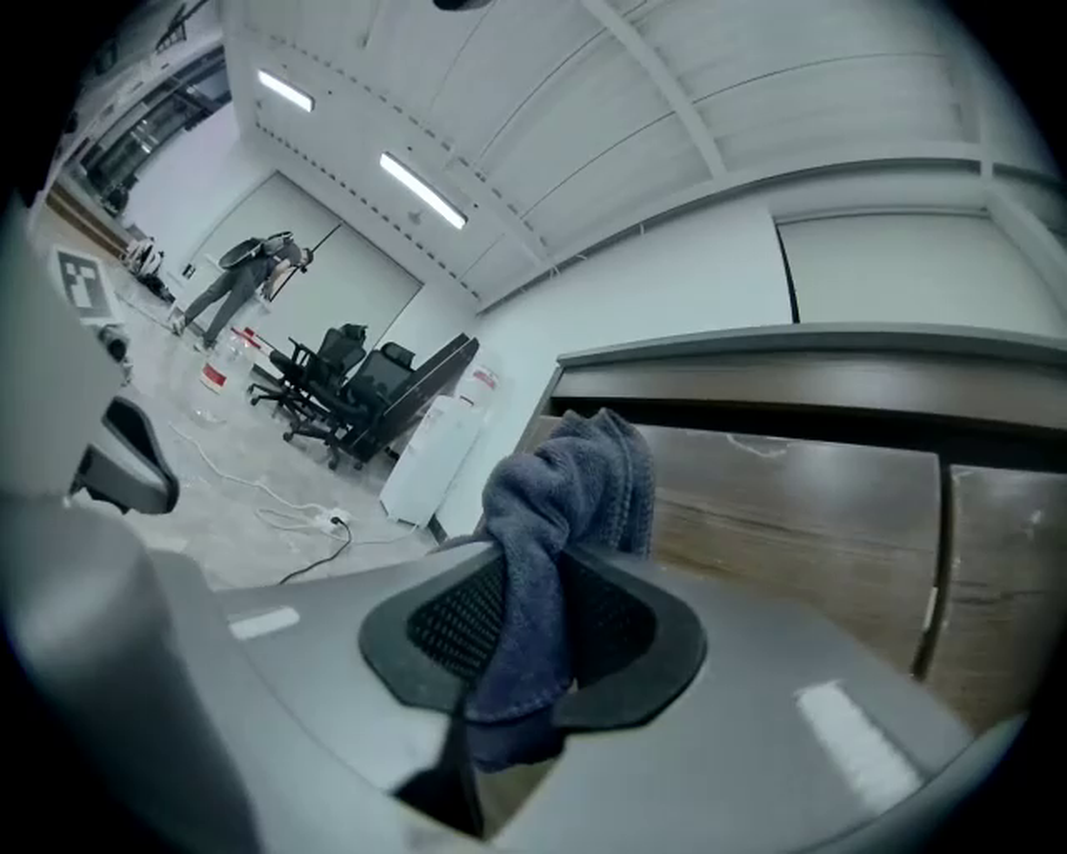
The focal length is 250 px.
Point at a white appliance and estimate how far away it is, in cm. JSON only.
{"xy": [417, 487], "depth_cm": 137.1}
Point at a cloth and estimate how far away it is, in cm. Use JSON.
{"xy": [587, 487], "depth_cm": 10.2}
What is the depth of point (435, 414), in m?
1.49
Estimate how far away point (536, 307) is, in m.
2.20
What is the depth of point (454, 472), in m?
1.53
